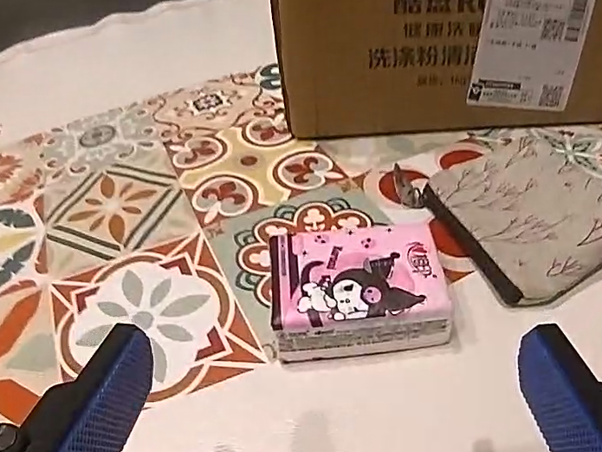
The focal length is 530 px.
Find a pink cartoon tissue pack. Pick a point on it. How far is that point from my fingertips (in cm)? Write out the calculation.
Where the fingertips would meet: pixel (333, 327), depth ≈ 13.1 cm
Pink cartoon tissue pack: pixel (352, 292), depth ≈ 20.5 cm
Forward = object depth - fingertip depth = 20.5 - 13.1 = 7.4 cm
Right of the fingertips ≈ 0.7 cm
Down from the fingertips ≈ 0.6 cm
Distance = √(forward² + right² + down²) = √(7.4² + 0.7² + 0.6²) = 7.5 cm
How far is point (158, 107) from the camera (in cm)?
40.9
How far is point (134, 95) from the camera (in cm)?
43.2
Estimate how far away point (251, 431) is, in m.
0.19
